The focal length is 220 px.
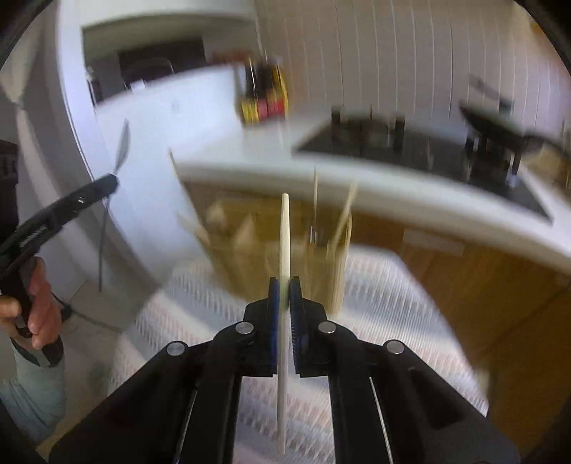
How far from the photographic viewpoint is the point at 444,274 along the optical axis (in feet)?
1.34

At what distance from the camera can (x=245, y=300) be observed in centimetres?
34.7

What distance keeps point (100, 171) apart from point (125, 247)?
0.25 m

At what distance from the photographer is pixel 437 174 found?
369 millimetres

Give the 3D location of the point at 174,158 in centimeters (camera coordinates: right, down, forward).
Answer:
(-32.8, -22.3, 56.5)

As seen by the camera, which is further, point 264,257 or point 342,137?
point 342,137

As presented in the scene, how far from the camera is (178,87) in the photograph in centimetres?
49.3

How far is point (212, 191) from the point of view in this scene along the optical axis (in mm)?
585

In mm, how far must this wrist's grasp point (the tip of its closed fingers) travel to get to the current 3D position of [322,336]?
57

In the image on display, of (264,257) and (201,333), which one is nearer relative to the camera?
(264,257)

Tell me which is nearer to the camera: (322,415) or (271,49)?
(322,415)

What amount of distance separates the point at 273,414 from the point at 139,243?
0.56 metres

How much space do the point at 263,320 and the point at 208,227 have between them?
231 mm

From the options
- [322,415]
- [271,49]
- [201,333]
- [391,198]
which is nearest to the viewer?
[322,415]

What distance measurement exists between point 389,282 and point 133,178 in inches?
25.10

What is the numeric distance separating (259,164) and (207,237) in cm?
26.9

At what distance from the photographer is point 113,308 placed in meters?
0.76

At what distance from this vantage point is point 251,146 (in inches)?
22.77

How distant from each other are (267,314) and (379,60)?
3.071ft

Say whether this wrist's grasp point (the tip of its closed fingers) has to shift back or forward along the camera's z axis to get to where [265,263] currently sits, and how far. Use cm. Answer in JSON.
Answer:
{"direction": "forward", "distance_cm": 11.5}

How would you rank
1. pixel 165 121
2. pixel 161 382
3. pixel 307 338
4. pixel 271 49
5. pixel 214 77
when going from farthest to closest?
pixel 271 49
pixel 214 77
pixel 165 121
pixel 307 338
pixel 161 382

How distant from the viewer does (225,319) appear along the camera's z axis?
1.079 feet

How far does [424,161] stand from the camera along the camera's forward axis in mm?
420

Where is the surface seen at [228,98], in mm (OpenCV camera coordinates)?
(-211, -507, 695)

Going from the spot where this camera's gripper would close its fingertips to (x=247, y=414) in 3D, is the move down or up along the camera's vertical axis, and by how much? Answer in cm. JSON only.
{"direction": "down", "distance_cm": 20.1}

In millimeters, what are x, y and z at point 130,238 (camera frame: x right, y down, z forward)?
(-435, 15, 504)

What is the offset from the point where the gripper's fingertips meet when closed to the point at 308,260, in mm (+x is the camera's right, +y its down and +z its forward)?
(23, -9, 91)
